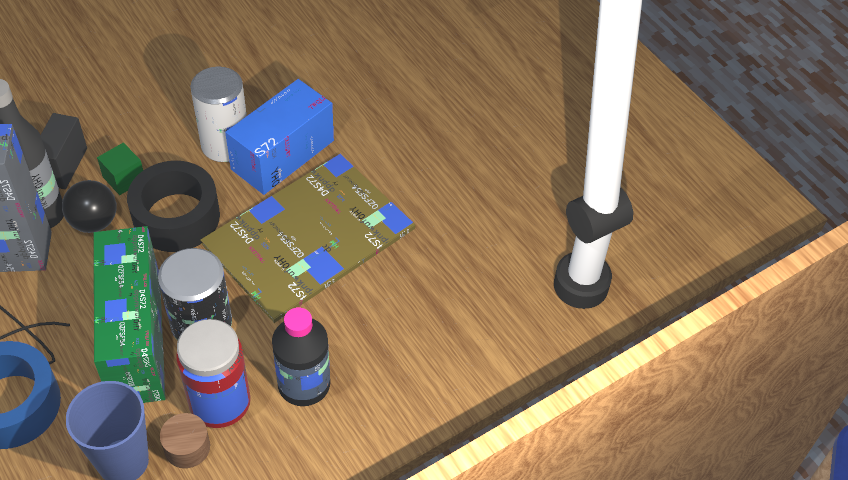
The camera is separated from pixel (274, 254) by 1.48m.
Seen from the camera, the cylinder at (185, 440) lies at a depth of 1.30m.
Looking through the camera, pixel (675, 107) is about 1.67m away.
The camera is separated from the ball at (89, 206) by 1.45m.
